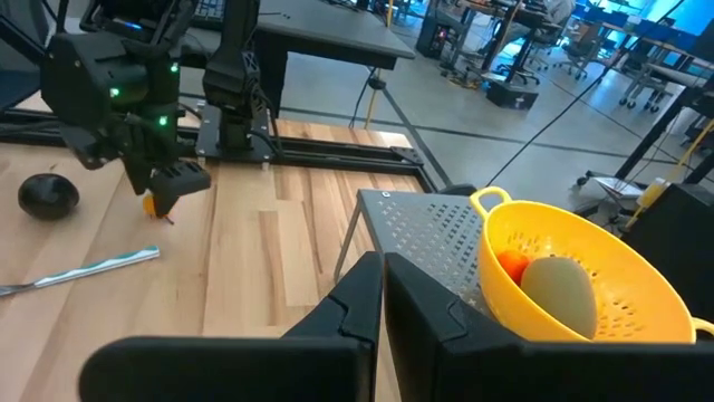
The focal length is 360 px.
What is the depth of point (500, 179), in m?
2.787
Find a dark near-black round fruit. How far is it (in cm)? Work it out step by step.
Pixel: (48, 194)
Endpoints: (48, 173), (48, 219)
Size in the image = 219 − 173 = 46 px
Actual size ≈ 5.6 cm
Depth = focal length × actual size ÷ size in the image = 360 × 5.6 ÷ 46 = 43.8 cm
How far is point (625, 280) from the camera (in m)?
0.300
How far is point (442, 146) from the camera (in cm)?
298.1
